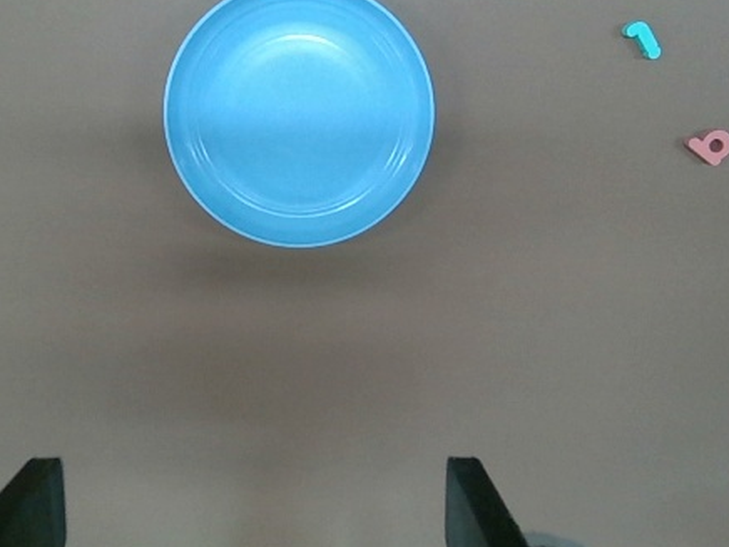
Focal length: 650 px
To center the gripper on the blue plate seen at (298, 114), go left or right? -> right
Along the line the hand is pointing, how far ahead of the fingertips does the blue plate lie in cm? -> around 34.0 centimeters
